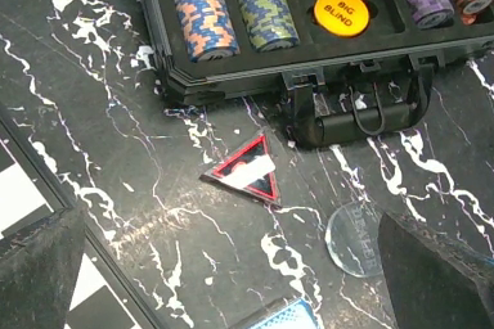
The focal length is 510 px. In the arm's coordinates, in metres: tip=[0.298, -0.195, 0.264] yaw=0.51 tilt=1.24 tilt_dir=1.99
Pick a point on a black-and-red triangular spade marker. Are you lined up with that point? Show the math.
Black-and-red triangular spade marker: at (248, 170)
Going straight down, the gripper lands at: (150, 295)
Error right in the picture ≈ 0.073 m
Error up in the picture ≈ 0.101 m
Picture right, in the arm's axes = (cos(yaw), sin(yaw)) = (cos(0.51), sin(0.51)) = (0.873, 0.488)
Picture up, in the arm's axes = (-sin(yaw), cos(yaw)) = (-0.488, 0.873)
Move = error right · picture right + error up · picture up = 0.073 · (0.873, 0.488) + 0.101 · (-0.488, 0.873) = (0.014, 0.124) m
New position = tip + move = (0.298, -0.195) + (0.014, 0.124) = (0.312, -0.071) m
Length of the move = √(0.014² + 0.124²) = 0.125 m
Lined up (within 0.02 m)? 0.125 ≥ 0.02, so no
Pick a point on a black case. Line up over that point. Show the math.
Black case: at (328, 61)
Going straight down, the gripper lands at: (150, 295)
Error right in the picture ≈ 0.127 m
Error up in the picture ≈ 0.183 m
Picture right, in the arm's axes = (cos(yaw), sin(yaw)) = (cos(0.51), sin(0.51)) = (0.873, 0.488)
Picture up, in the arm's axes = (-sin(yaw), cos(yaw)) = (-0.488, 0.873)
Move = error right · picture right + error up · picture up = 0.127 · (0.873, 0.488) + 0.183 · (-0.488, 0.873) = (0.022, 0.222) m
New position = tip + move = (0.298, -0.195) + (0.022, 0.222) = (0.320, 0.027) m
Length of the move = √(0.022² + 0.222²) = 0.223 m
Lined up before the move (within 0.02 m)? 0.223 ≥ 0.02, so no
